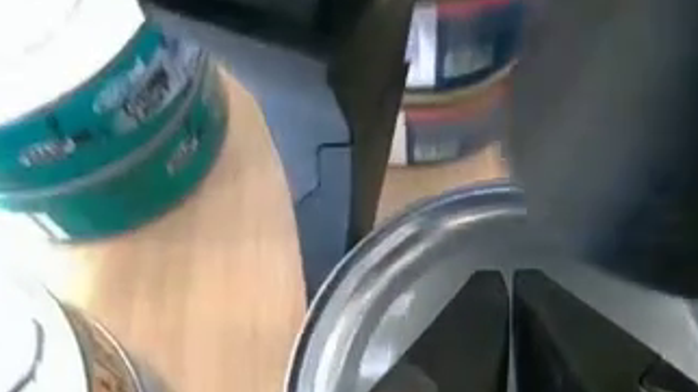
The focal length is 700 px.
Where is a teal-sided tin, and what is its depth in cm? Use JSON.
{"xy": [115, 200], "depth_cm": 19.1}
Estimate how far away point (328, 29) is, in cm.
9.7
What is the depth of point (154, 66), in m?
0.18
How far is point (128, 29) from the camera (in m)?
0.17
